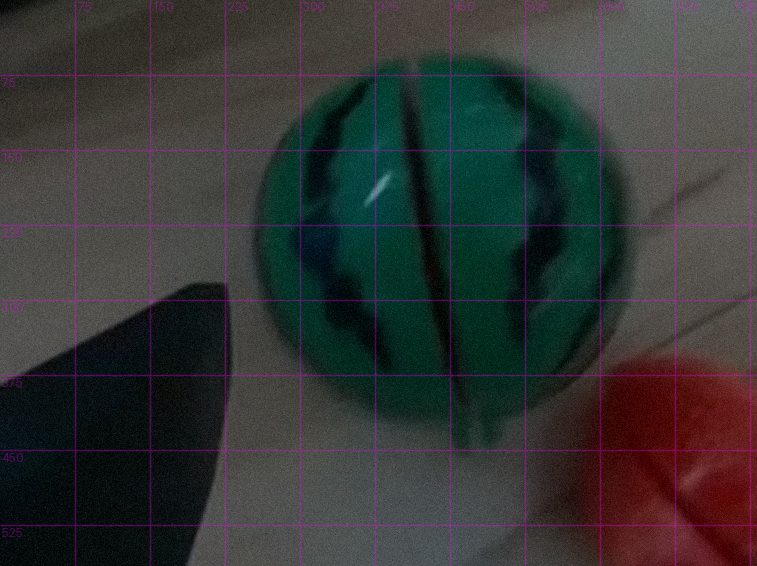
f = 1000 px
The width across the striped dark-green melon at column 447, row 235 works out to 6 cm.
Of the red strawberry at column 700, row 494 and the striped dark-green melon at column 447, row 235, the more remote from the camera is the red strawberry.
